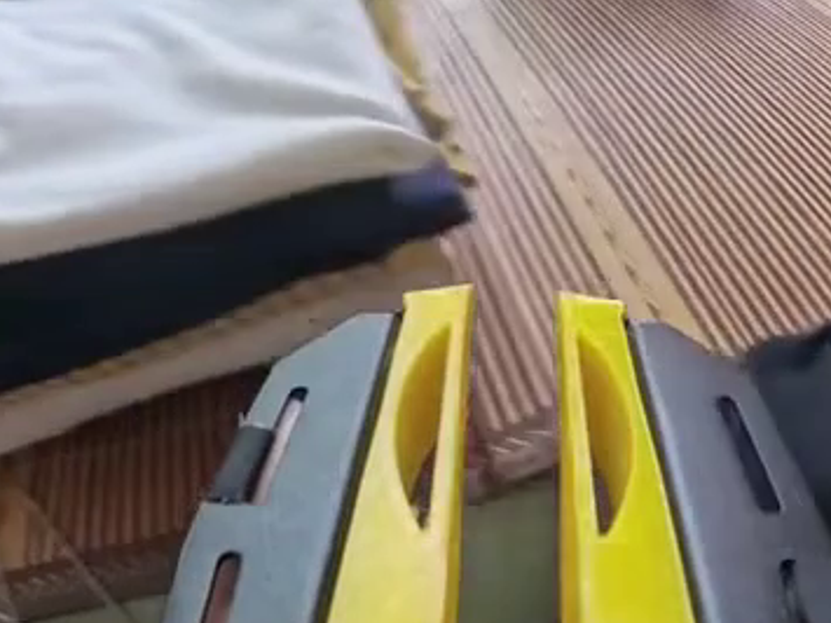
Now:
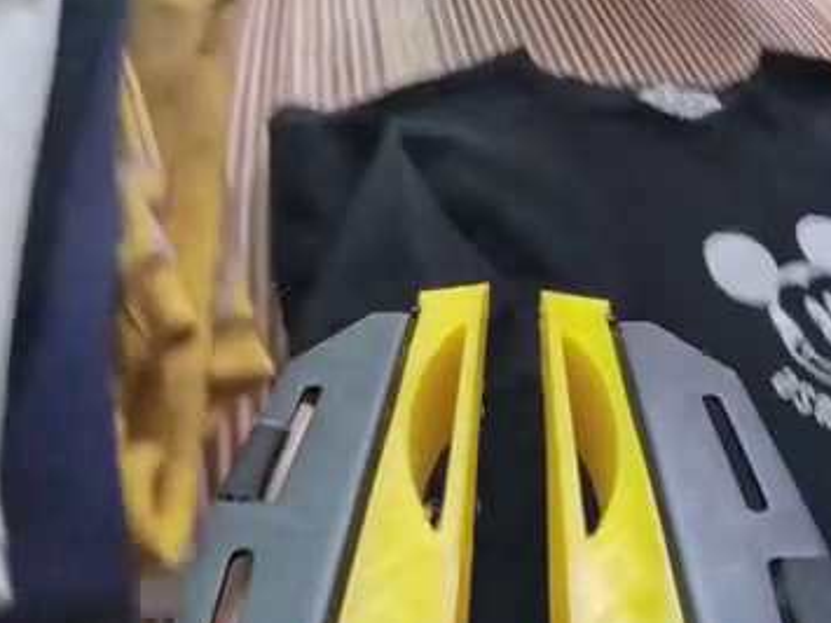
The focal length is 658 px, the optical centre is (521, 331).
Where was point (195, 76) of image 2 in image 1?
[391, 30]
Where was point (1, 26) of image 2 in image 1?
out of view
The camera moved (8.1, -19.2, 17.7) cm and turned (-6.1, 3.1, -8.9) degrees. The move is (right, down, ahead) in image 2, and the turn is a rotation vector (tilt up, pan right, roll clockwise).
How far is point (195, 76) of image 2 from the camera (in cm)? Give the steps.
In image 1: (391, 30)
Lens distortion: too large to triangulate
Depth ~ 31.1 cm
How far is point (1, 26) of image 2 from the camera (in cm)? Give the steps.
In image 1: out of view, so can't triangulate
Depth ~ 19.3 cm
